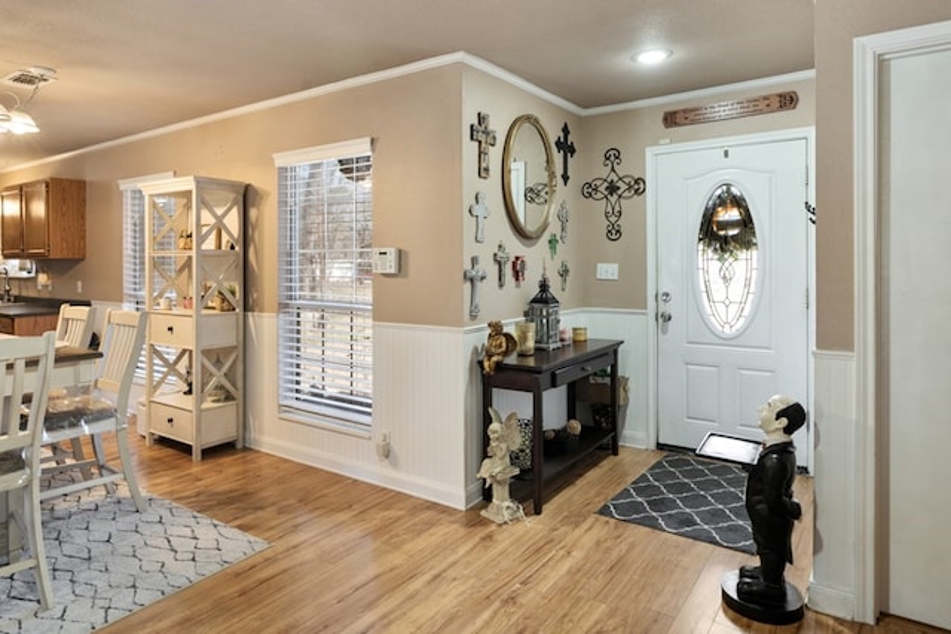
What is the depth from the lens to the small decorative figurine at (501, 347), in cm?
320.3
